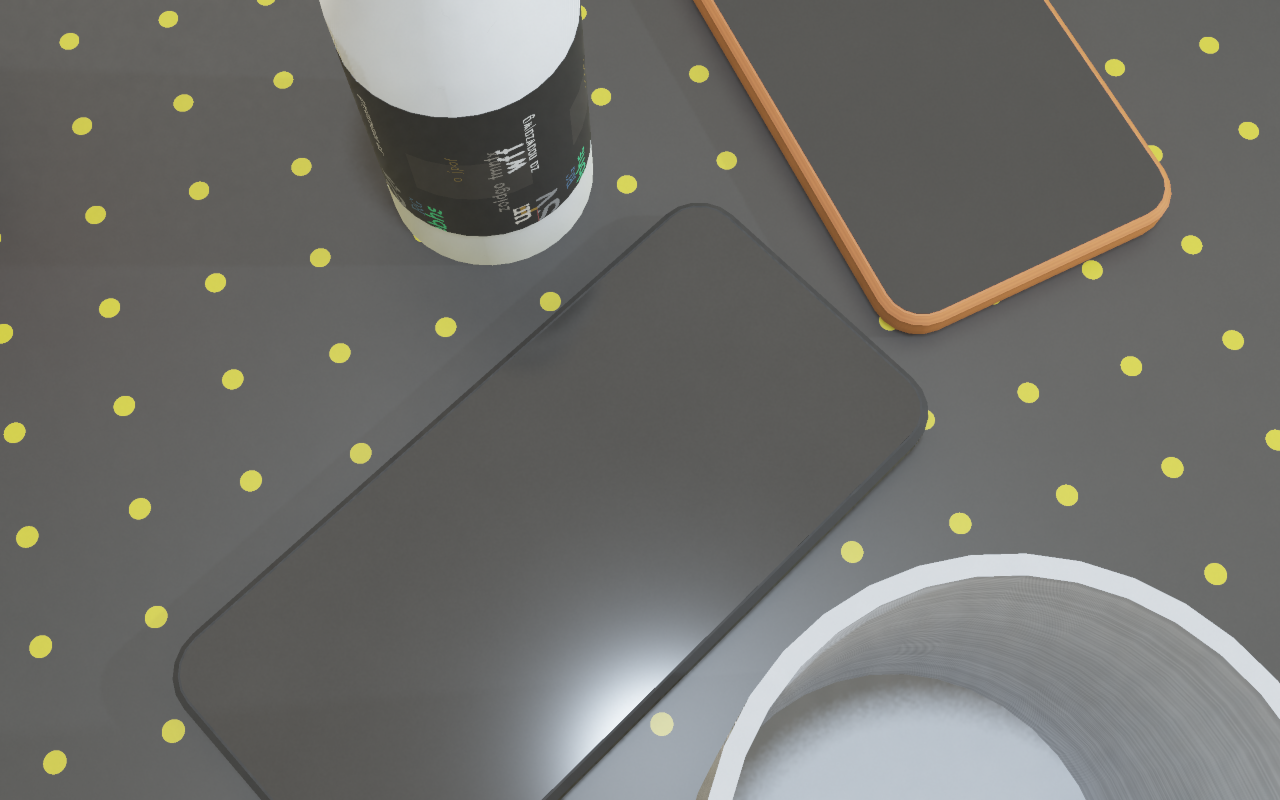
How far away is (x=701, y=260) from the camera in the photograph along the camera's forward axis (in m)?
0.303

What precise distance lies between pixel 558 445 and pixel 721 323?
44 mm

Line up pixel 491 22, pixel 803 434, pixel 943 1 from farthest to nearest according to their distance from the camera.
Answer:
1. pixel 943 1
2. pixel 803 434
3. pixel 491 22

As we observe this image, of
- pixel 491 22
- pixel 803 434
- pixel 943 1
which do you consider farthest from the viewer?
pixel 943 1

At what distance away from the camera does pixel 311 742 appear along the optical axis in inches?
10.63

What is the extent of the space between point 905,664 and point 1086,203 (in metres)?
0.114

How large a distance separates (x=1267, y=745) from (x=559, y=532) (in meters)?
0.141

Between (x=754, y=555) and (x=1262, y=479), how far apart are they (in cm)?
11.1

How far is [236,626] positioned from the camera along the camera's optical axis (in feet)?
0.911

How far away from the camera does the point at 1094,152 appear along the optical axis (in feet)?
1.021

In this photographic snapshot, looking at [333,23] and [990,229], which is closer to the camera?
[333,23]

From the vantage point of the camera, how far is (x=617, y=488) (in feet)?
0.940

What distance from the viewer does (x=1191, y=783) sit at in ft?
0.713

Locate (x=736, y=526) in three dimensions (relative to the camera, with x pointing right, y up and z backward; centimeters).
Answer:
(2.0, -2.6, -28.4)

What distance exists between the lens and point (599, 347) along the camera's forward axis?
29.7cm

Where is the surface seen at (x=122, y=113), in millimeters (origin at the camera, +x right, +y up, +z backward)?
(-121, 67, -325)

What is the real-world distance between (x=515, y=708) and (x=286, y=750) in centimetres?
4.5

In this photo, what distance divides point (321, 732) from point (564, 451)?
7.4 cm

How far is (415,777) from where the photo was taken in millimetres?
268

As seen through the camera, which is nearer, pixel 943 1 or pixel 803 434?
pixel 803 434

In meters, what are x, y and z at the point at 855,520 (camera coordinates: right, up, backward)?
(0.045, -0.025, -0.292)

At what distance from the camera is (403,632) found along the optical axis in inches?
10.90

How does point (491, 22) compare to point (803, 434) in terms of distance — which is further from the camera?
point (803, 434)
